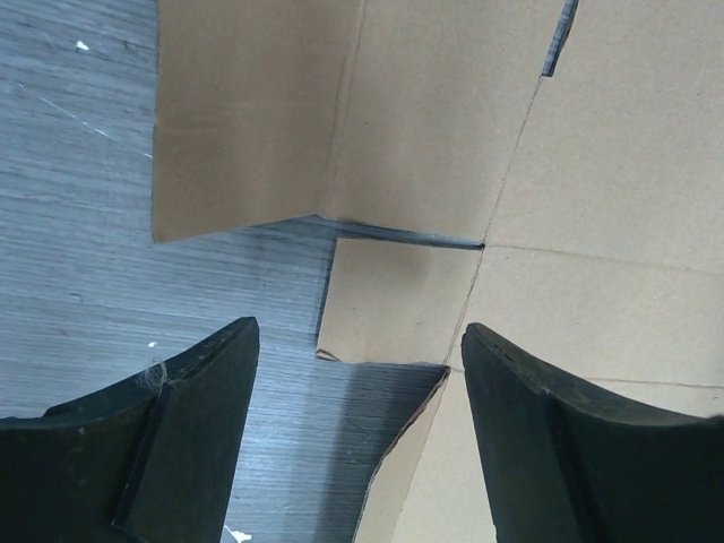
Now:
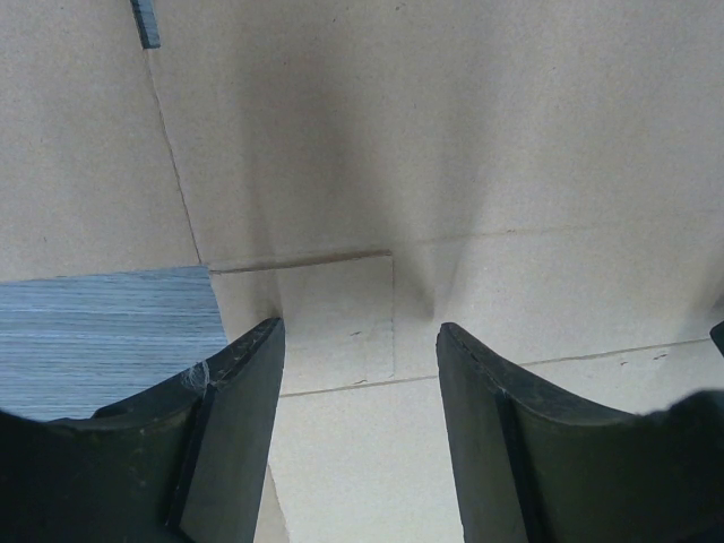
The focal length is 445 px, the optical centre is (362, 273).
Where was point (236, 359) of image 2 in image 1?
on the gripper
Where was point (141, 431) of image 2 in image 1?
on the gripper
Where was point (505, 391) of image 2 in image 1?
on the gripper
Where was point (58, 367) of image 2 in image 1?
hidden
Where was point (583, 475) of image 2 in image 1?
on the gripper
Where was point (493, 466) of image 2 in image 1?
on the gripper
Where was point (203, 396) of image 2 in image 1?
on the gripper
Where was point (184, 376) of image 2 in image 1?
on the gripper
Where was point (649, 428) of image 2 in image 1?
on the gripper
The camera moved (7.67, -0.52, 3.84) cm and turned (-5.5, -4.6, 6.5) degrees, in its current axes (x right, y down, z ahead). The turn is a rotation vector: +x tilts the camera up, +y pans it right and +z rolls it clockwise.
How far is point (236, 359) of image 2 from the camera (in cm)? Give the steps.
In image 1: it moves with the camera, so can't triangulate
Depth by eye: about 10.5 cm
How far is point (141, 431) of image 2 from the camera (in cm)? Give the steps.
In image 1: it moves with the camera, so can't triangulate
Depth by eye: about 5.6 cm
